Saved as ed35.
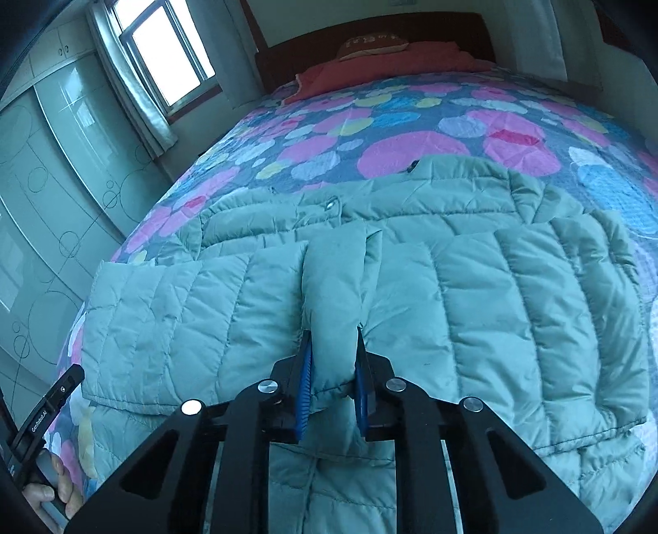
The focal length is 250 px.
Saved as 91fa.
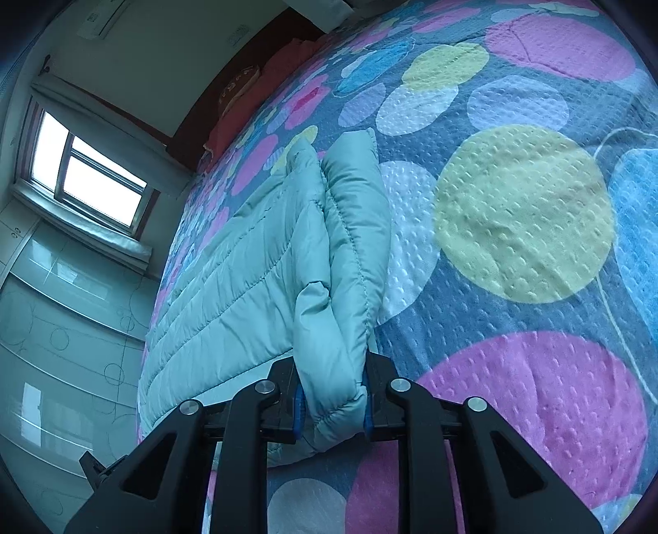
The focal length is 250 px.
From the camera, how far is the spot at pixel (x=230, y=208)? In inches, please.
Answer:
About 16.7 inches.
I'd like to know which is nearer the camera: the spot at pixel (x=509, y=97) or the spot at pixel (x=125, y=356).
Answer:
The spot at pixel (x=509, y=97) is in front.
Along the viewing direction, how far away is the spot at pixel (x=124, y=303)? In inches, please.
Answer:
About 68.4 inches.
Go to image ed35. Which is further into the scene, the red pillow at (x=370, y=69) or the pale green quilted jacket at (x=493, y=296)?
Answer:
I'd go with the red pillow.
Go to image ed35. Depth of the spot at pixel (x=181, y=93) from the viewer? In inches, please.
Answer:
About 54.8 inches.
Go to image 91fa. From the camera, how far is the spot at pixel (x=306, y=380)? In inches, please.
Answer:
Around 3.4 inches.
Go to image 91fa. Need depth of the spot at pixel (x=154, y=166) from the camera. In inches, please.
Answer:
About 51.5 inches from the camera.
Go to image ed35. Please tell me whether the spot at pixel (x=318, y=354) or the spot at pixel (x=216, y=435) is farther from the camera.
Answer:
It would be the spot at pixel (x=318, y=354).
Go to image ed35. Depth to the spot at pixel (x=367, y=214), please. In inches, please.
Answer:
I'd estimate 8.2 inches.
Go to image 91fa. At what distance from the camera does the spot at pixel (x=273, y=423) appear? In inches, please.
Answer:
The spot at pixel (x=273, y=423) sits about 2.5 inches away.
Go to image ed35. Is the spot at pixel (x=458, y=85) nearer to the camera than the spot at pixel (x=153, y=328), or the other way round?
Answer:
The spot at pixel (x=153, y=328), by the look of it.
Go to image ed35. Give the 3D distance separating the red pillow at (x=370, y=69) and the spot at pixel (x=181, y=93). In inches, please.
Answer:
Approximately 64.8 inches.
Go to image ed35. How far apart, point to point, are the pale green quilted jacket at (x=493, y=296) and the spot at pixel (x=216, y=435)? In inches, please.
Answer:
About 6.1 inches apart.
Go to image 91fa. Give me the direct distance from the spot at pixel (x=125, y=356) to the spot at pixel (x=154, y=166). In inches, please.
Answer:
60.3 inches or so.
